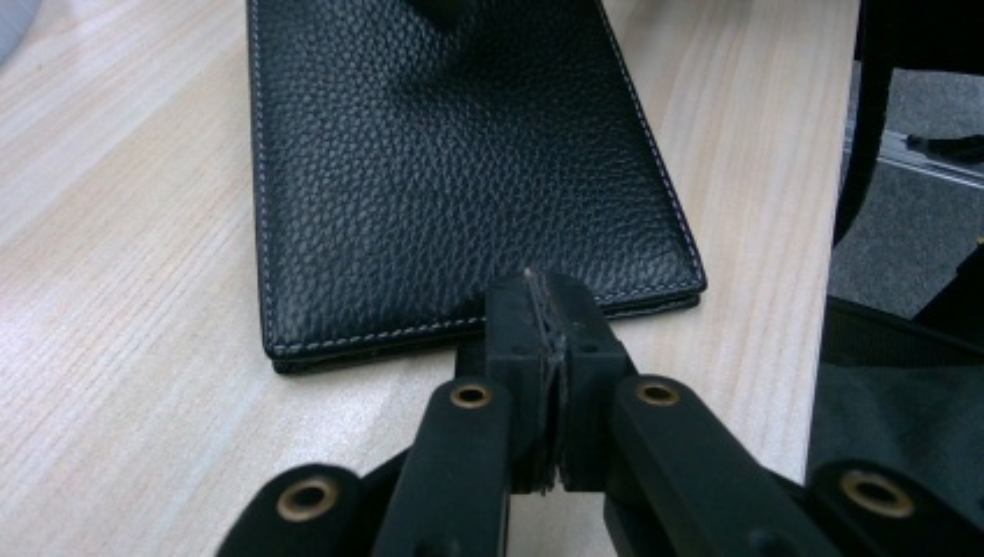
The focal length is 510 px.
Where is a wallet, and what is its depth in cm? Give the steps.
Pixel: (460, 168)
Endpoints: (253, 186), (661, 164)
Apparent size = √((661 - 253)² + (186 - 164)²) = 409 px
Real size ≈ 10.1 cm
Distance = focal length × real size / apparent size = 510 × 10.1 / 409 = 12.6 cm
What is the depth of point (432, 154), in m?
0.126
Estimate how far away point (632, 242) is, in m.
0.119
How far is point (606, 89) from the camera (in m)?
0.139
